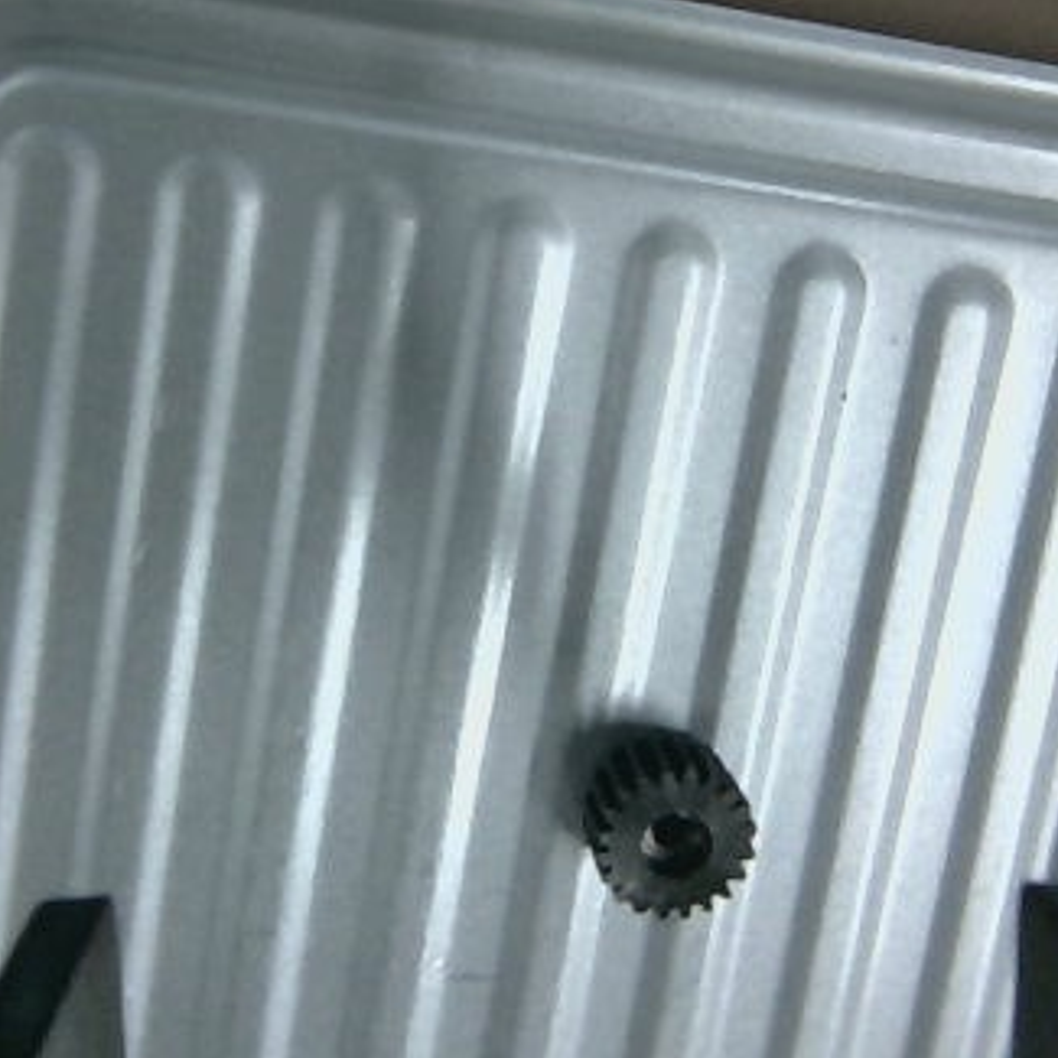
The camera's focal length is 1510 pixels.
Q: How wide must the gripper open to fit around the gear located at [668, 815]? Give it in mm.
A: It's about 20 mm across.
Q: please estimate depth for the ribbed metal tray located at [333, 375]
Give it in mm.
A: Around 196 mm.
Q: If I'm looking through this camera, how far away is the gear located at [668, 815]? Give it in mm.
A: Its depth is about 198 mm.
